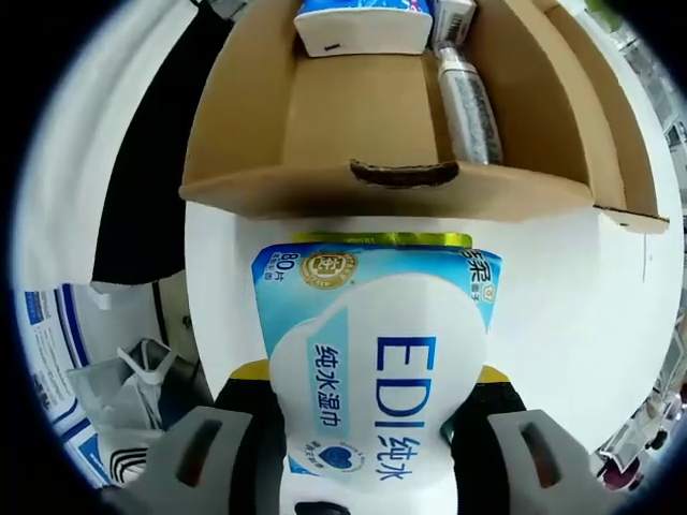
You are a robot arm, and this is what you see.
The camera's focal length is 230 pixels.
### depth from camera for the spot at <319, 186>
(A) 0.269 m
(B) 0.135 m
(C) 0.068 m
C

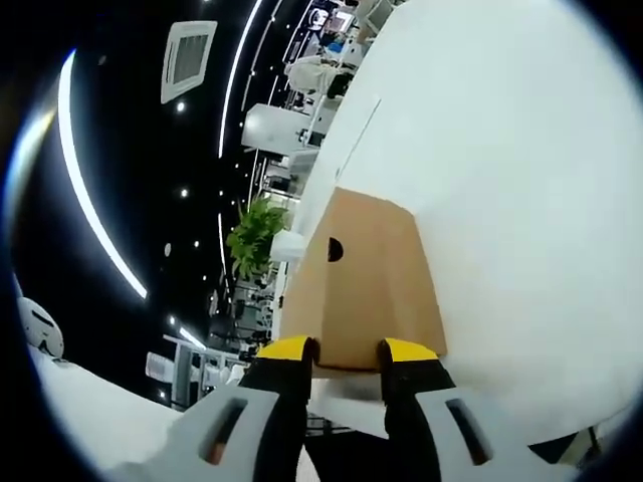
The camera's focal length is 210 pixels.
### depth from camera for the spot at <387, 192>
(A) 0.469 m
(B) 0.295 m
B

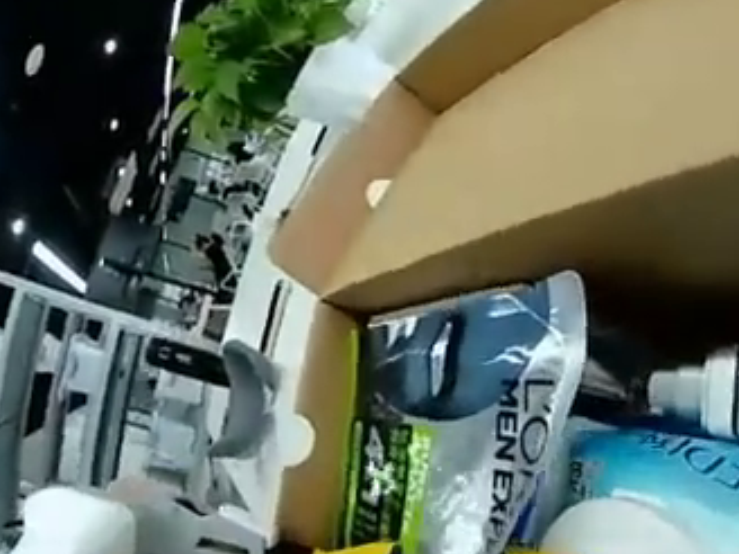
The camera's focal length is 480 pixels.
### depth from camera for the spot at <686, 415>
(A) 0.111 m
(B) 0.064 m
A

